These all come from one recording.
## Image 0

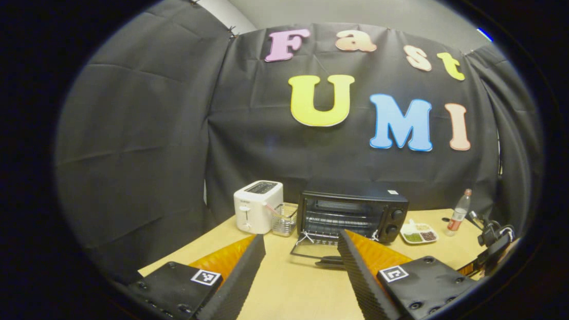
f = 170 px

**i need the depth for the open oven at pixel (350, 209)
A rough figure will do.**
62 cm

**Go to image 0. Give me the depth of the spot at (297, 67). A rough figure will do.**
80 cm

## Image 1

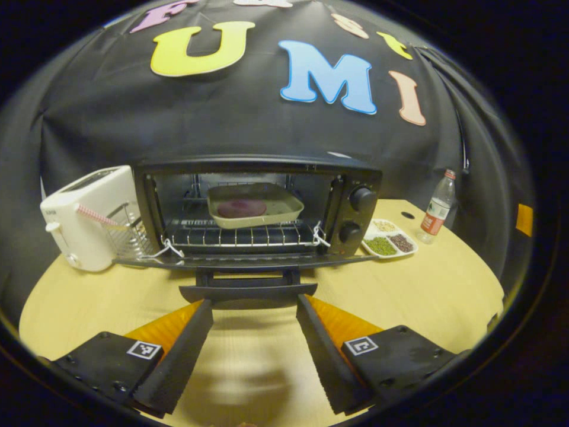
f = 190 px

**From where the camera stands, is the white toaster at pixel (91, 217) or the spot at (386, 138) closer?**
The white toaster at pixel (91, 217)

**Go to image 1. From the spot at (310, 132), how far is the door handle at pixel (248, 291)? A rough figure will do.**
55 cm

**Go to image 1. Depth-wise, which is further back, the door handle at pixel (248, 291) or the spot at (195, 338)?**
The door handle at pixel (248, 291)

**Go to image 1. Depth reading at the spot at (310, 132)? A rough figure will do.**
54 cm

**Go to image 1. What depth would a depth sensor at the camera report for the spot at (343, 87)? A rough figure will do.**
49 cm

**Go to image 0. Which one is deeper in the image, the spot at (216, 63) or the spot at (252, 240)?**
The spot at (216, 63)

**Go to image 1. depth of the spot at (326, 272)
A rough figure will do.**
32 cm

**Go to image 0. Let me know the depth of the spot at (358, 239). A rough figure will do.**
12 cm

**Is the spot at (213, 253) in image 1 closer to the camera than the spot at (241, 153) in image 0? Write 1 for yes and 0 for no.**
1

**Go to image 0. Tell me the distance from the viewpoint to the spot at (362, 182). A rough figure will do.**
61 cm

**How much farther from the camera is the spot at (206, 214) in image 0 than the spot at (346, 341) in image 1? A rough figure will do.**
84 cm

